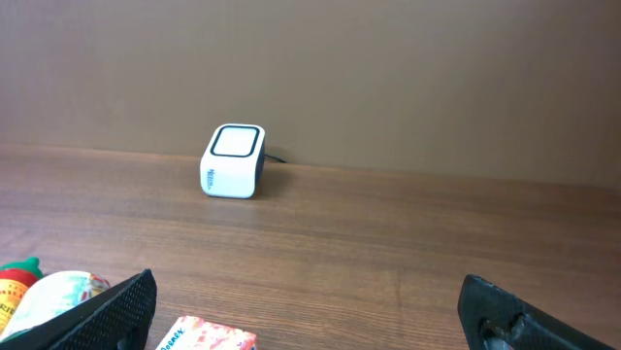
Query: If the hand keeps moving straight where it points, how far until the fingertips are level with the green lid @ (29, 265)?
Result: Roughly 17.0 cm ahead of the tips.
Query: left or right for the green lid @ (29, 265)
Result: Left, I think.
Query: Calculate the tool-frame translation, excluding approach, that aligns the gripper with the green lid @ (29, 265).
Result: You'd move 27.7 cm left and 14.0 cm down.
